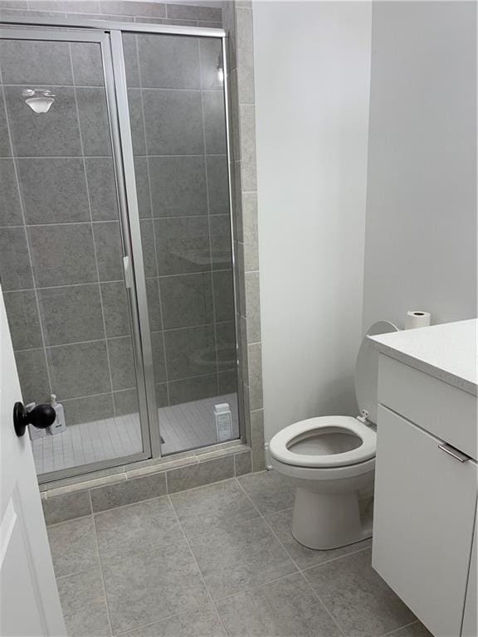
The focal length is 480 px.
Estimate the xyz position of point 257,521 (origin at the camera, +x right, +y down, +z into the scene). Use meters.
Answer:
(0.08, 0.86, 2.06)

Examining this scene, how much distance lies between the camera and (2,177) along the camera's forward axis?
2.20 meters

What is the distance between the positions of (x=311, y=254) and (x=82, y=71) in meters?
1.24

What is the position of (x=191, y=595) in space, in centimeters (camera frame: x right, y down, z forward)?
(-17, 97, 169)

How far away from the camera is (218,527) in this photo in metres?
2.03

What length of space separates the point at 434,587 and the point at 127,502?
1374 millimetres

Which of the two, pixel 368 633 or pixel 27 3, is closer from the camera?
pixel 368 633

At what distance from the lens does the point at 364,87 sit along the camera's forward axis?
7.00 ft

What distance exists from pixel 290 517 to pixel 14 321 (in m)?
1.57

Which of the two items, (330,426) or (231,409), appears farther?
(231,409)

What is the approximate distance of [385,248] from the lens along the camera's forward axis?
7.20ft

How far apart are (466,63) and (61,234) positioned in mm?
1804

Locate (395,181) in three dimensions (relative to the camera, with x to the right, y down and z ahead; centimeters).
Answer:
(67, -58, 206)

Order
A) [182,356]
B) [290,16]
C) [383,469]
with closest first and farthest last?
[383,469] → [290,16] → [182,356]

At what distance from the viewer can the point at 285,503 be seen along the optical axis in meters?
2.17

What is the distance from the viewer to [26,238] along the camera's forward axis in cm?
226

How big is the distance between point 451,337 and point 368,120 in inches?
48.8

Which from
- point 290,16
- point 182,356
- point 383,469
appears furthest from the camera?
point 182,356

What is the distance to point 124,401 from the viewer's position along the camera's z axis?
247 cm

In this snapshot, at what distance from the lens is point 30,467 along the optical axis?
3.45ft

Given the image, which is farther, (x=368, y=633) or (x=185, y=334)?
(x=185, y=334)

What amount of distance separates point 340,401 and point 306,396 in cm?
20

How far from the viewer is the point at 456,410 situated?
3.70ft
